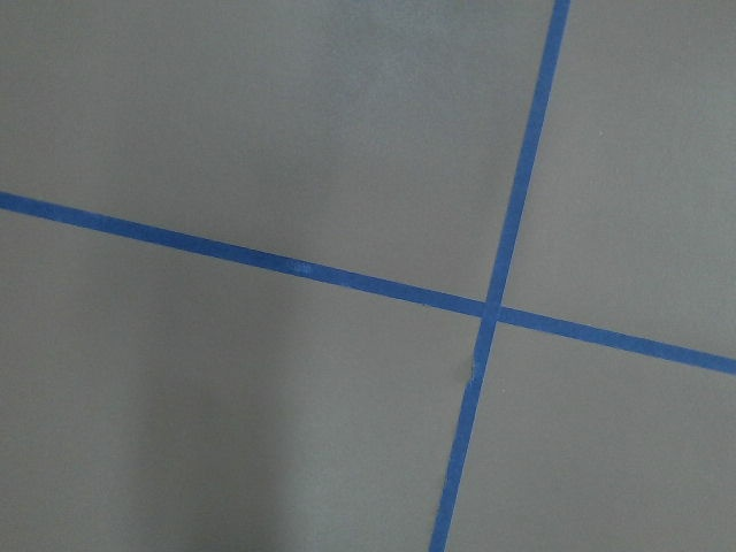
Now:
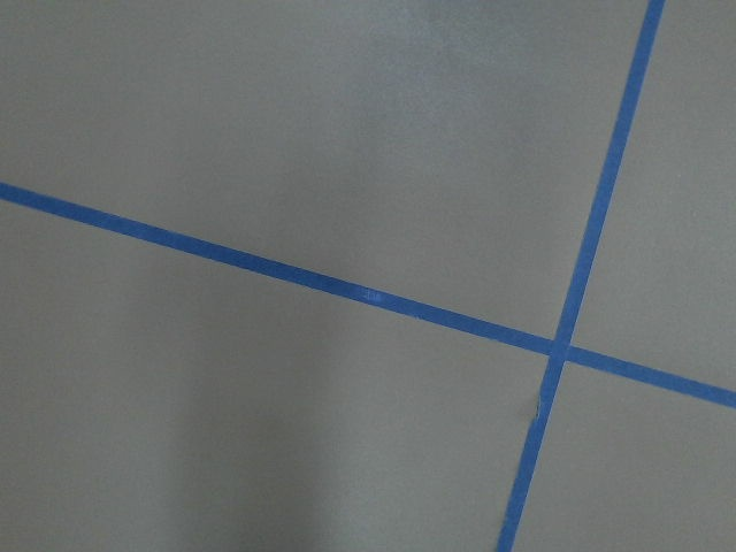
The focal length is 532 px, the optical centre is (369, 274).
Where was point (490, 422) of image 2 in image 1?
[427, 386]
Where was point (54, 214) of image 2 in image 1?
out of view
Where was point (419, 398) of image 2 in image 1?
[356, 367]
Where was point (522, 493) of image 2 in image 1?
[462, 453]
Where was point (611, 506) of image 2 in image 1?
[548, 460]
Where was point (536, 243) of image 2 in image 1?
[463, 208]
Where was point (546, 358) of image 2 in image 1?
[479, 320]
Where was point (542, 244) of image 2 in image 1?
[469, 209]
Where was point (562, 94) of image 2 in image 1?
[482, 59]
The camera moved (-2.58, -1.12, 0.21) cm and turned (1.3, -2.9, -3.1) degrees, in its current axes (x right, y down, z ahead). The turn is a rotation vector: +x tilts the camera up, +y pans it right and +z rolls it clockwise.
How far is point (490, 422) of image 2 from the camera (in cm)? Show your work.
Same point in image 1: (427, 386)
Lens distortion: small
Corrected for the turn = (427, 386) rotated by (-1.3, 2.9, 3.1) degrees = (448, 403)
Disparity in x = 448 - 490 = -42 px
Pixels from centre = 448 - 369 = 79 px
Depth = (focal length * move right - pixels from centre * move ahead) / disparity = (532 * (-2.58) - 79 * 0.21) / (-42) = (-1372.56 - 16.59) / (-42) = -1389.15 / (-42) = 33.1 cm
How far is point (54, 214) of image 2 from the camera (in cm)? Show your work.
Same point in image 1: out of view, so can't triangulate
Depth ~ 32.5 cm
